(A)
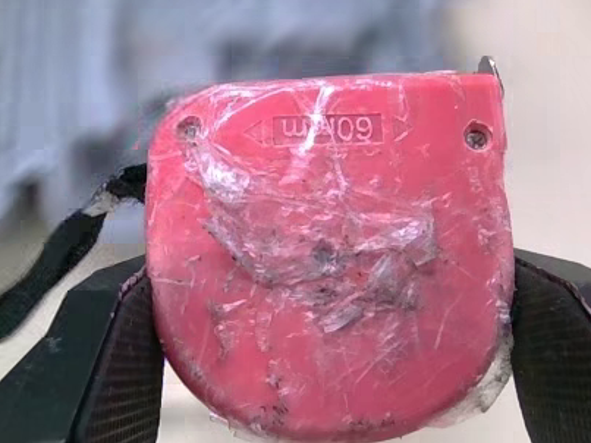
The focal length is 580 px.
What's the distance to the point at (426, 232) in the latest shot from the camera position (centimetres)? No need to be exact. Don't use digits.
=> nine centimetres
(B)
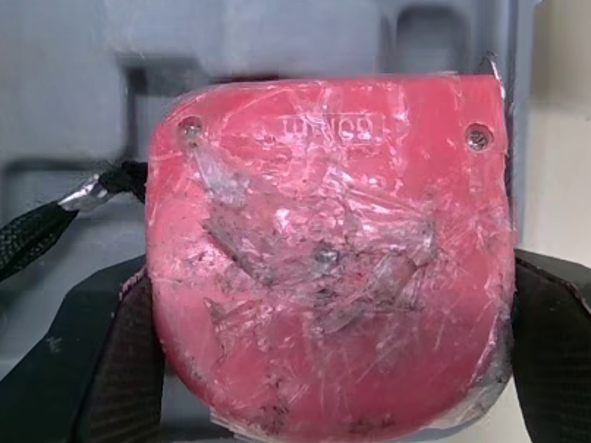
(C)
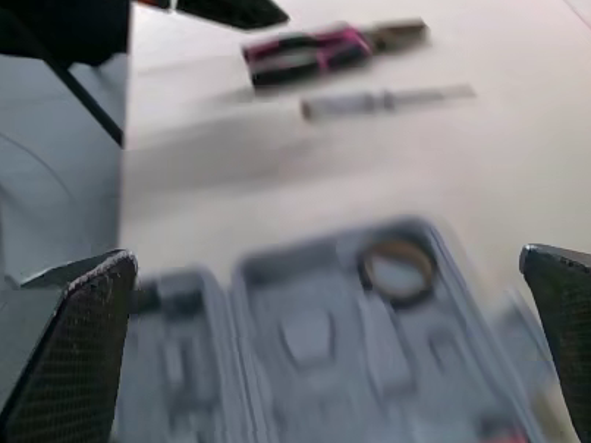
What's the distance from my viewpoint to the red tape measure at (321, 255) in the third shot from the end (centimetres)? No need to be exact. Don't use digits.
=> nine centimetres
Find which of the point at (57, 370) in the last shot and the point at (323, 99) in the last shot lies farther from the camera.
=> the point at (323, 99) in the last shot
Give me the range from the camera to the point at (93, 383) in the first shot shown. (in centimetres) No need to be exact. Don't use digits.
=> six centimetres
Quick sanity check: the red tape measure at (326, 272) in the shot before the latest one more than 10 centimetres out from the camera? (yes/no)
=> no
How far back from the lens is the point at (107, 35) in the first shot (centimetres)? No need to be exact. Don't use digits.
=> eighteen centimetres
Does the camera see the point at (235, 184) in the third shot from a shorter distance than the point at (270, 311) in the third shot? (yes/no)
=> no
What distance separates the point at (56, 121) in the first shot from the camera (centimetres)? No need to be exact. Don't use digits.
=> sixteen centimetres
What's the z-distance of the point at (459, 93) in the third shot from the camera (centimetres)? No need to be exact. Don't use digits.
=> forty-four centimetres
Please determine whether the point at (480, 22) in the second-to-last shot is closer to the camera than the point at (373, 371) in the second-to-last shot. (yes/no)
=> no
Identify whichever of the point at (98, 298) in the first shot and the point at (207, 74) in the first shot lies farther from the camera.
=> the point at (207, 74) in the first shot
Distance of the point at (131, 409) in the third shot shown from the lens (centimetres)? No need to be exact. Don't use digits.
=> twenty-nine centimetres
